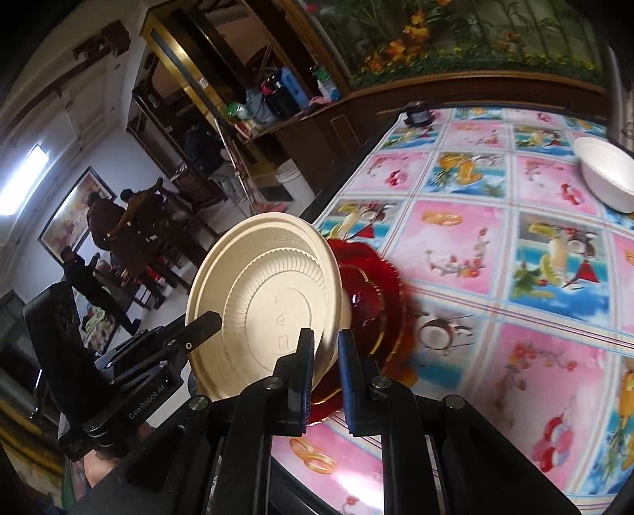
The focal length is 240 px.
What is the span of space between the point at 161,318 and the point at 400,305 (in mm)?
2827

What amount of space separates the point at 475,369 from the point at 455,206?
0.678 ft

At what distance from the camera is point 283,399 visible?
0.247ft

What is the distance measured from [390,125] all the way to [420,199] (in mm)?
359

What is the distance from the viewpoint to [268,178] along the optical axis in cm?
214.9

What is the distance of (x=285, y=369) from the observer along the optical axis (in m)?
0.091

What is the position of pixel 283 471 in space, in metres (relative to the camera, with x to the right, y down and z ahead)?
(-0.038, 0.190, 0.174)

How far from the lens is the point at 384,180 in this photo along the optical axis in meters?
0.389

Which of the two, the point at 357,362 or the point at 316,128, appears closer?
the point at 357,362

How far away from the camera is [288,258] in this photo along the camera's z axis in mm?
188

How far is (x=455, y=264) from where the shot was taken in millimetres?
231

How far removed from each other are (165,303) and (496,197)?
9.981 feet

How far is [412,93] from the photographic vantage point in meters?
0.968

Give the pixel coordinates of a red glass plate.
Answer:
[369, 301]

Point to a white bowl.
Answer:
(606, 174)

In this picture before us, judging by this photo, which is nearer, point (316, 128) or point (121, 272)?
point (316, 128)

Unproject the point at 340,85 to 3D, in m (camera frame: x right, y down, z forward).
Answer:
(0.101, -1.114, 1.133)

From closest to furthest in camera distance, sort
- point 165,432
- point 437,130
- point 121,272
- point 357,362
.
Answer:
point 165,432 < point 357,362 < point 437,130 < point 121,272

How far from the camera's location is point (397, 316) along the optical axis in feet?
0.615
